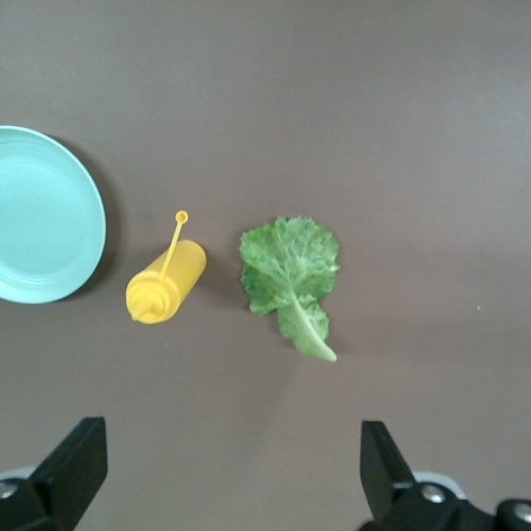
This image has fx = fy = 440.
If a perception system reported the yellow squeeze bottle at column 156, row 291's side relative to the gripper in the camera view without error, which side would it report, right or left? left
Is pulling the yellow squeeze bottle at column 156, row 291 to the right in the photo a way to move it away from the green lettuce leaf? no
